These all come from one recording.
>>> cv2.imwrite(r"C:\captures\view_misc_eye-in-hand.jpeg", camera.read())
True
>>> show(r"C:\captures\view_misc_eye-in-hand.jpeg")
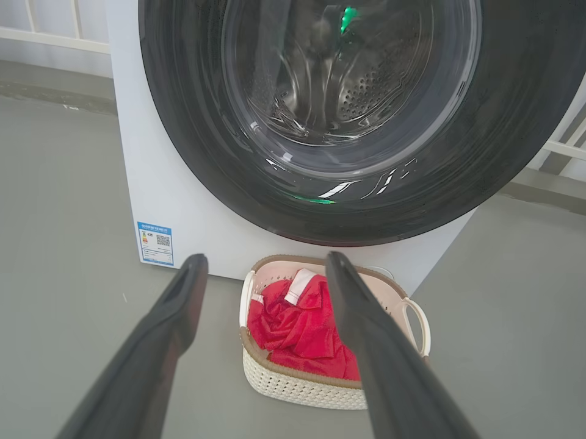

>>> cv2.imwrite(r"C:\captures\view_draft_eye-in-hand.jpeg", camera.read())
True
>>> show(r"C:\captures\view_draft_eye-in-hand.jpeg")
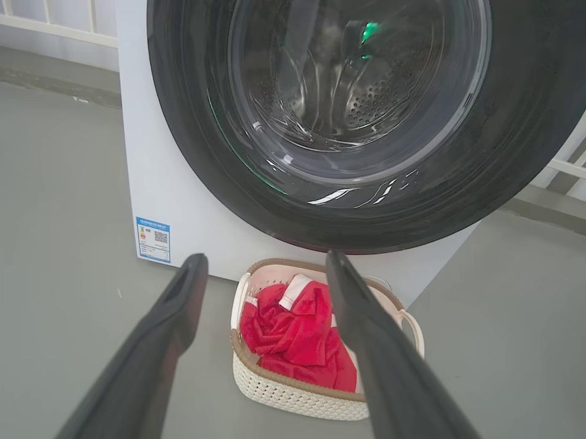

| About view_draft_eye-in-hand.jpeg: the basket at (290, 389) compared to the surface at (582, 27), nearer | the surface at (582, 27) |
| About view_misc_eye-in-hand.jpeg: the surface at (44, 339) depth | 501 mm |
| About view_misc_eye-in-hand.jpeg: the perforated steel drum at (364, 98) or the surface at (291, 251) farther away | the surface at (291, 251) |
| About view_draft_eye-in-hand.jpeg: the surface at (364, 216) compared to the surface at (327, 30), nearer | the surface at (327, 30) |
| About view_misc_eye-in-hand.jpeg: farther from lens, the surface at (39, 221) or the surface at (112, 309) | the surface at (39, 221) |
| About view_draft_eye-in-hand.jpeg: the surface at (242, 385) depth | 455 mm |
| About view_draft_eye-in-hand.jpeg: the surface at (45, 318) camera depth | 517 mm |
